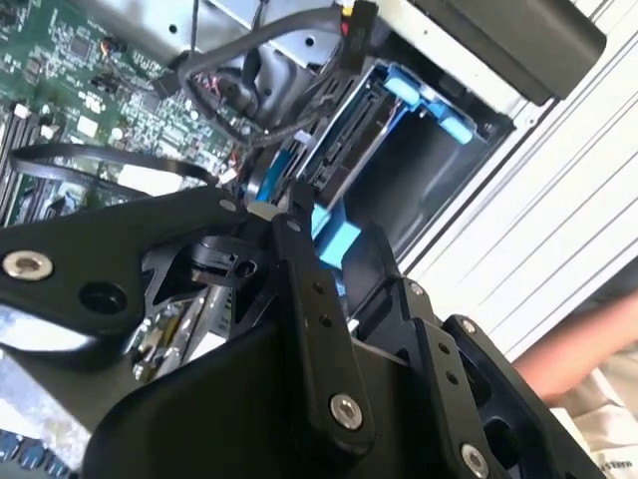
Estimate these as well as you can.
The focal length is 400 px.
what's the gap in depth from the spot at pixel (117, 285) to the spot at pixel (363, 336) 5.8 centimeters
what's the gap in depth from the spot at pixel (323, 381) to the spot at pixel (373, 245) 7.5 centimeters
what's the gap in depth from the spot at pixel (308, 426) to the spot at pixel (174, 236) 2.8 centimeters
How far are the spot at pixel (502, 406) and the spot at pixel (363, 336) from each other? 4.4 centimeters
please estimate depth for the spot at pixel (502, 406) 9.5 centimeters
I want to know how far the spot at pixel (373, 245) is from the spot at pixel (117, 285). 9.3 centimeters
